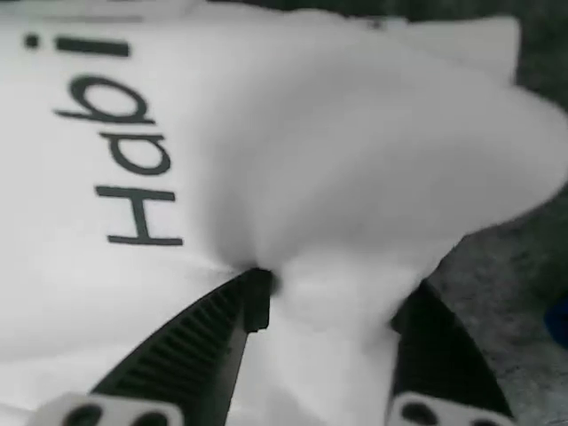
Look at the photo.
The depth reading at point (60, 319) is 138 mm.
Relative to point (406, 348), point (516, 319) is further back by 38 mm.
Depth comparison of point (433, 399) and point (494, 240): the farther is point (494, 240).
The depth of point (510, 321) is 131 mm.
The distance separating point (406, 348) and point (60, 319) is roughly 116 mm.
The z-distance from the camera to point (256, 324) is 120 mm.
